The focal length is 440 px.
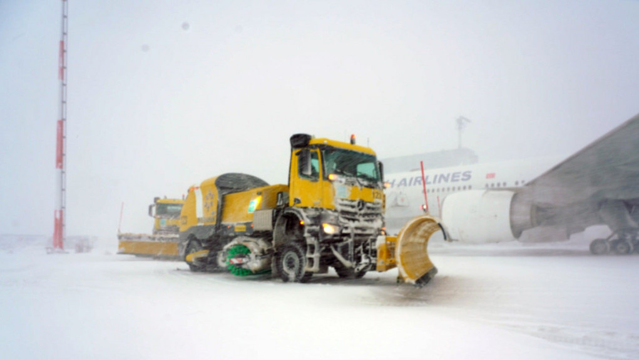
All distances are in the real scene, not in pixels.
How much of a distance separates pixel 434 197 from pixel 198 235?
11130mm

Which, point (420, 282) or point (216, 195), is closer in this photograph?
point (420, 282)

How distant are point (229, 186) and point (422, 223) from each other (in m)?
6.10

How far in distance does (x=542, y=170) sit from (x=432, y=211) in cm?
509

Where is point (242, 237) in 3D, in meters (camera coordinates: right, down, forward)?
(-1.96, 1.46, 11.06)

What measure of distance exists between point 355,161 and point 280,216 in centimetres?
210

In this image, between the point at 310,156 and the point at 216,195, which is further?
the point at 216,195

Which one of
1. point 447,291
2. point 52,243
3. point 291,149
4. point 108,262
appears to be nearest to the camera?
point 447,291

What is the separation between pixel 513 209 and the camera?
14180mm

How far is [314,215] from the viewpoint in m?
9.00

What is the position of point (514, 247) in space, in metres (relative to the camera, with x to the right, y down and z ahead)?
(9.98, 3.47, 22.23)

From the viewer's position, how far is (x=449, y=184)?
1906 cm

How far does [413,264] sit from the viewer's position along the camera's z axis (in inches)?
332

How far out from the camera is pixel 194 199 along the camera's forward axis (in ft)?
43.9

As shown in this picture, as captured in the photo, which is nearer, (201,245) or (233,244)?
(233,244)

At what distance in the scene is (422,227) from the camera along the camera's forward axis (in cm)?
859

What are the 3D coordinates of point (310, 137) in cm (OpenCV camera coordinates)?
(-20, -90, 927)

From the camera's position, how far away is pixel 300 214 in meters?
9.09

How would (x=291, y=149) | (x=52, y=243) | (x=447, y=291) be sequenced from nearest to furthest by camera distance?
(x=447, y=291) → (x=291, y=149) → (x=52, y=243)

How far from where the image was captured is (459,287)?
8344 millimetres

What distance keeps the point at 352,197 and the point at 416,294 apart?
2.46 metres

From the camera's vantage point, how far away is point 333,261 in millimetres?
9562

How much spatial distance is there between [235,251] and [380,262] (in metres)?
4.26
